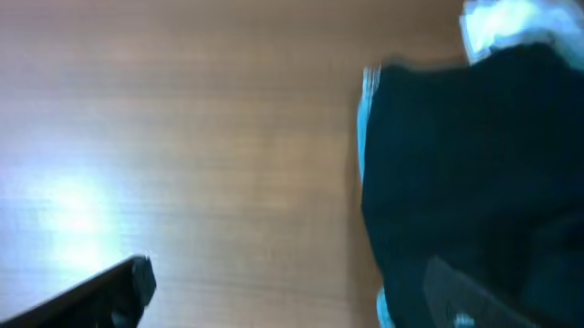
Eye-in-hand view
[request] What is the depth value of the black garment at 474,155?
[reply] 12.9 inches.
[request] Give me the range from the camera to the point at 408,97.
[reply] 14.2 inches.
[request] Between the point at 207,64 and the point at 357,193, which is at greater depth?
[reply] The point at 207,64.
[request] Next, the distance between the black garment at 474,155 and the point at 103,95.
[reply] 18.6 inches.
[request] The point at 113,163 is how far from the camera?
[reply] 13.9 inches.
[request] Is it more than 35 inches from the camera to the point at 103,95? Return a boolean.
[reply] False
